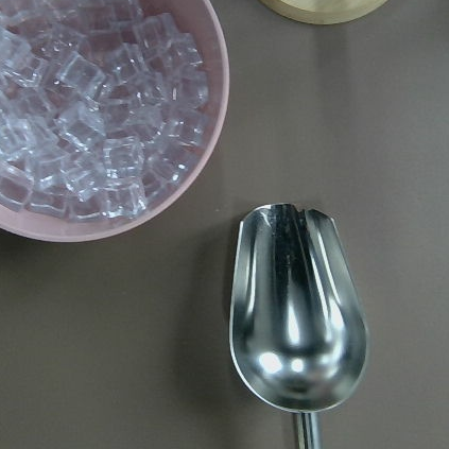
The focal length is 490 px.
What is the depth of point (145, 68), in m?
0.350
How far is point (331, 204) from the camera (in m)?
0.390
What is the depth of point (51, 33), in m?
0.357
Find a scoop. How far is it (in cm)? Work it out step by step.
Location: (298, 337)
Edge pixels: (229, 326), (365, 326)
Size in pixels = 365 - 229 = 136 px
Real size ≈ 9.8 cm
Depth = focal length × real size / size in pixels = 490 × 9.8 / 136 = 35.3 cm
